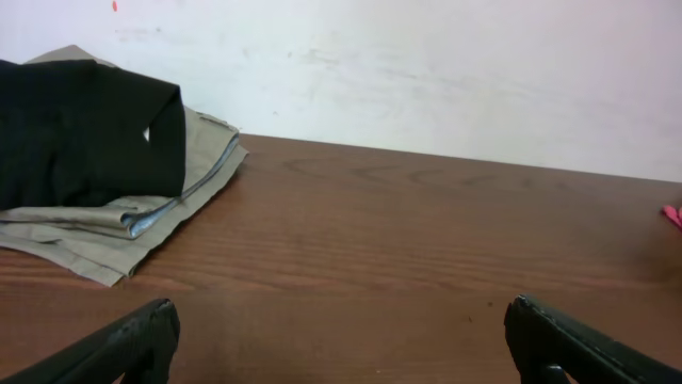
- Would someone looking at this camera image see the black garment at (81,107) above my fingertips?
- yes
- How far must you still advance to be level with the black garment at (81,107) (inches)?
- roughly 10.3 inches
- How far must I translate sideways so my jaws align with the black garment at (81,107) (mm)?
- left by 253 millimeters
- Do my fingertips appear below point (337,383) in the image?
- no
